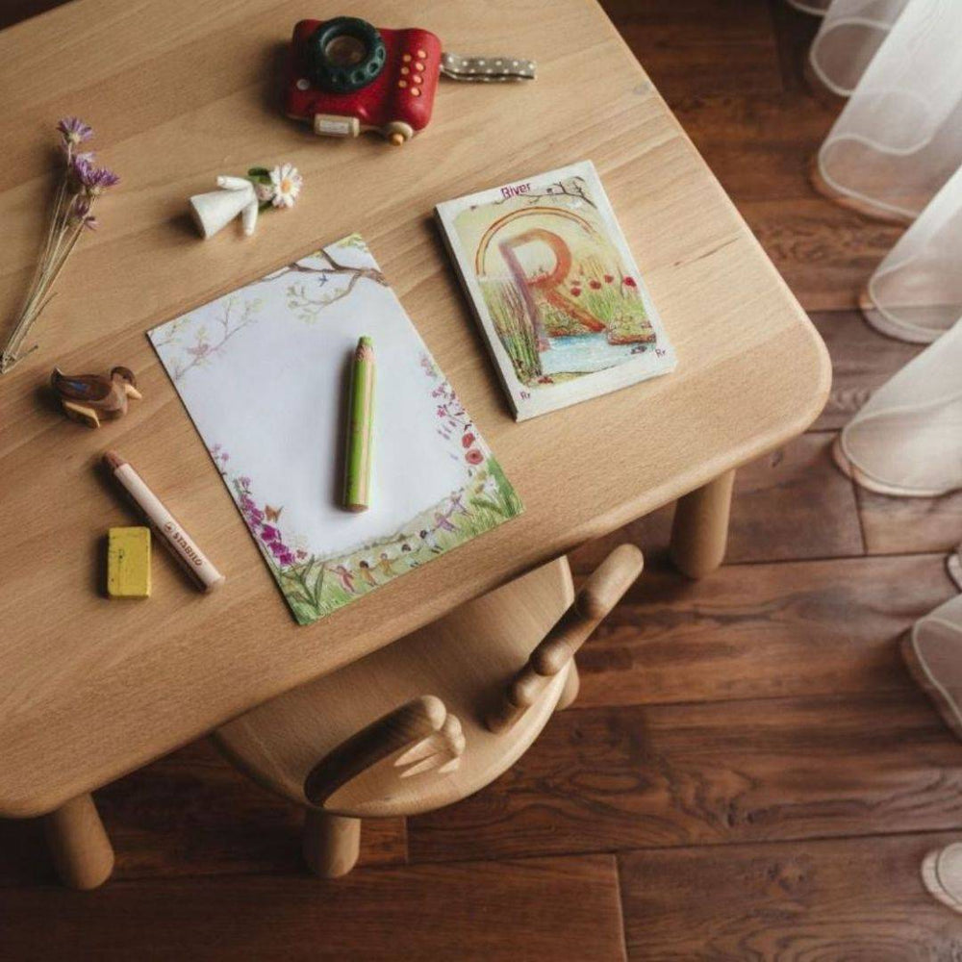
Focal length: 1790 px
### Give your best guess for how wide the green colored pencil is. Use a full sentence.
The width across the green colored pencil works out to 1.5 centimeters.

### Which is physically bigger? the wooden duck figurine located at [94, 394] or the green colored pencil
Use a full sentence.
When the wooden duck figurine located at [94, 394] is compared to the green colored pencil, the one with the greater longest dimension is the green colored pencil.

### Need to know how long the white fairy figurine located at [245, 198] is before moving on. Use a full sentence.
The longest measurement of the white fairy figurine located at [245, 198] is around 7.5 centimeters.

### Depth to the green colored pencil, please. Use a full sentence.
In this image, the depth of the green colored pencil is roughly 112.3 centimeters.

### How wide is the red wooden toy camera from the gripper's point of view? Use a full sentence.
The physical width of the red wooden toy camera comes out to 10.0 centimeters.

